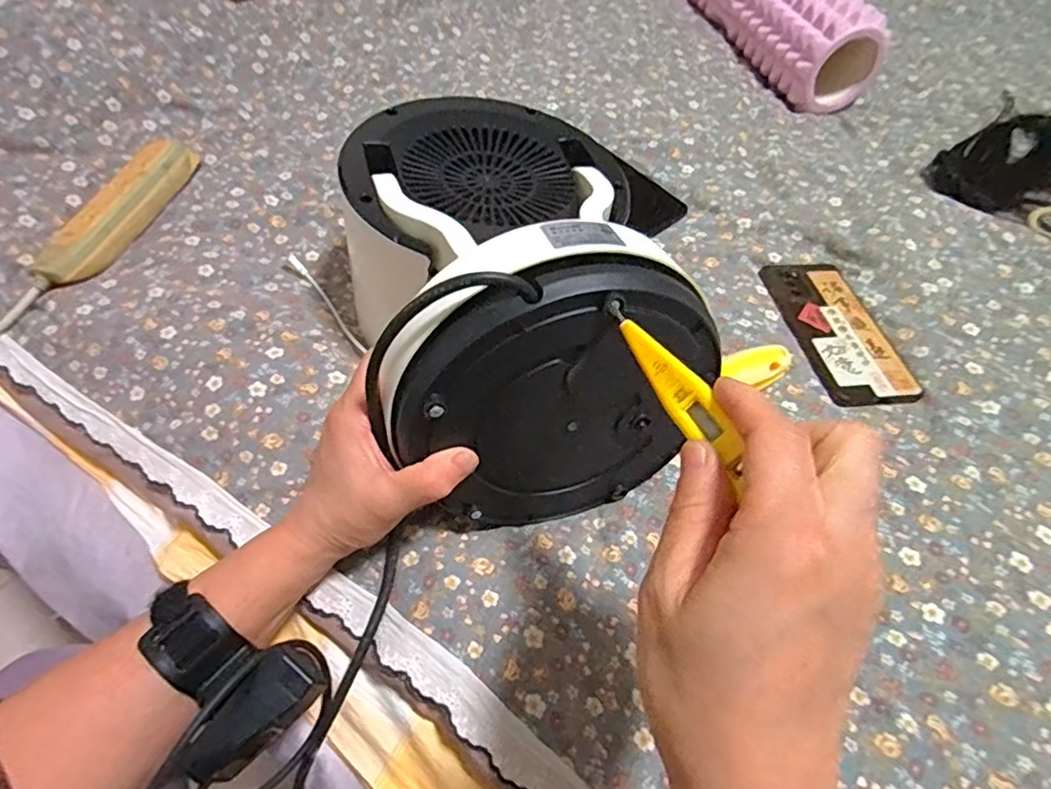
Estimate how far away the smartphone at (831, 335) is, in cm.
50.7
